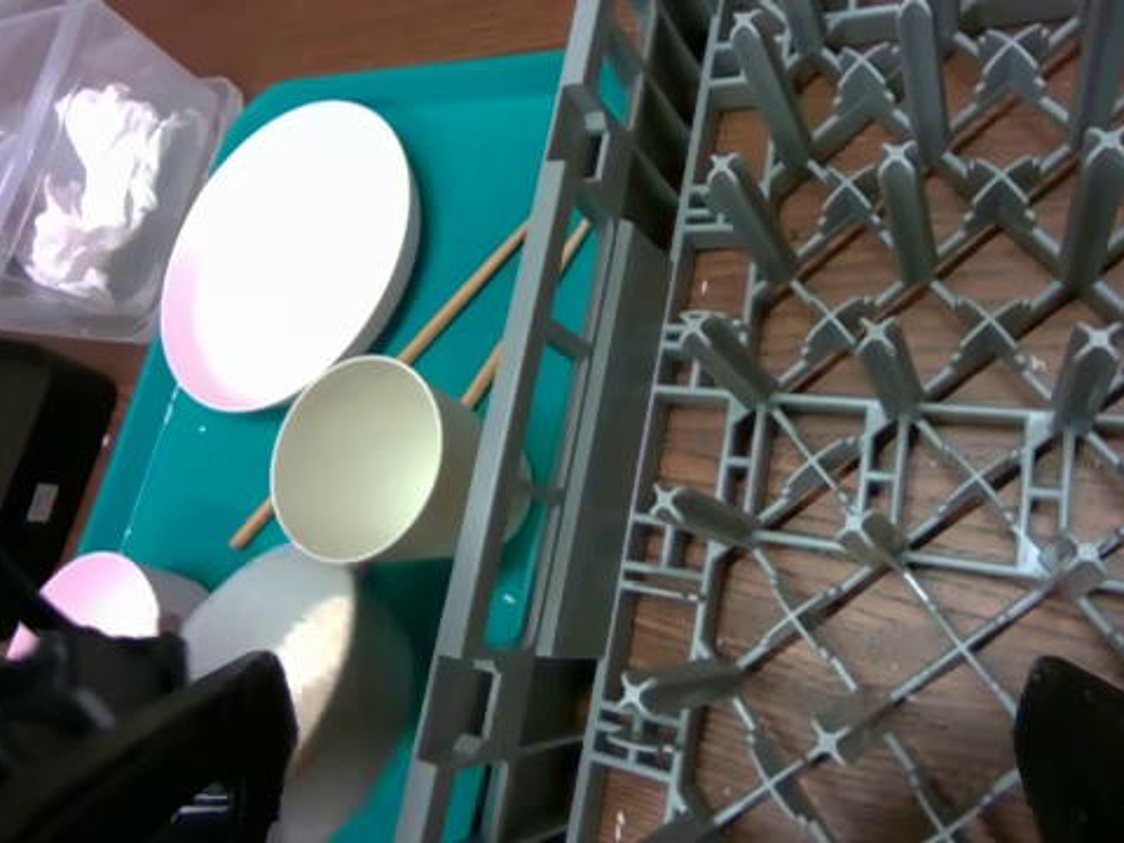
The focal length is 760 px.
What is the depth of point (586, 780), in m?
0.277
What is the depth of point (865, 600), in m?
0.267
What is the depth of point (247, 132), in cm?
48.0
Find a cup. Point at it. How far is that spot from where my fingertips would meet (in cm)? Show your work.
Where the fingertips would meet: pixel (649, 697), depth ≈ 9.5 cm
Cup: pixel (380, 436), depth ≈ 28.8 cm
Ahead = object depth - fingertip depth = 28.8 - 9.5 = 19.3 cm
Right of the fingertips ≈ -10.3 cm
Down from the fingertips ≈ -2.8 cm
Distance = √(ahead² + right² + down²) = √(19.3² + (-10.3)² + (-2.8)²) = 22.1 cm
